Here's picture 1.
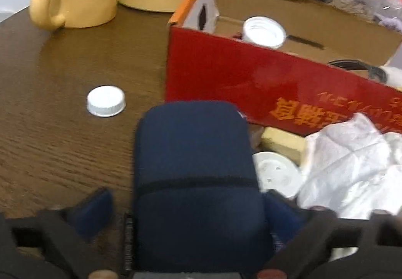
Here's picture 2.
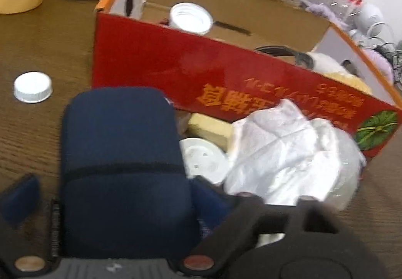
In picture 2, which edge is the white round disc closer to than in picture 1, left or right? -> left
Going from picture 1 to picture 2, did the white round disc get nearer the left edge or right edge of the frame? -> left edge
